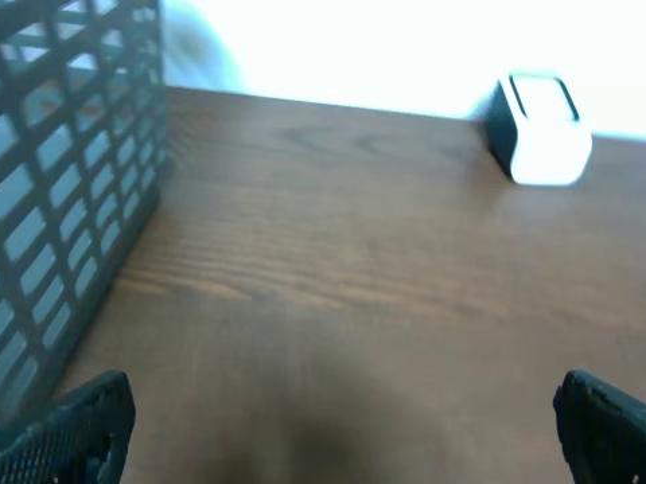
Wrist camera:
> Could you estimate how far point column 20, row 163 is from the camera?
18.6 cm
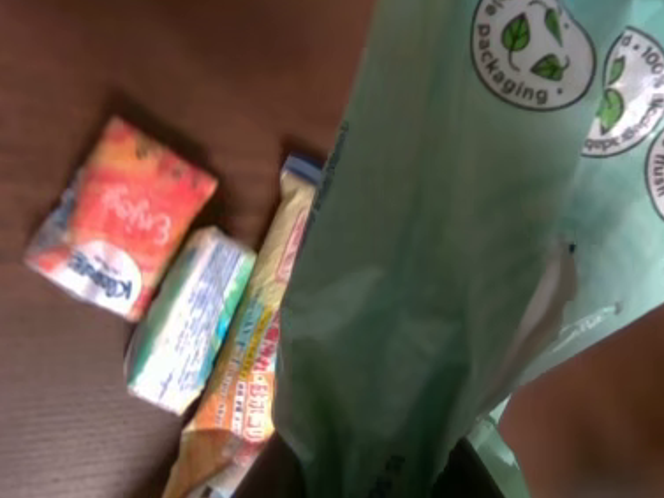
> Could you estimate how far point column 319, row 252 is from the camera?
8.6 cm
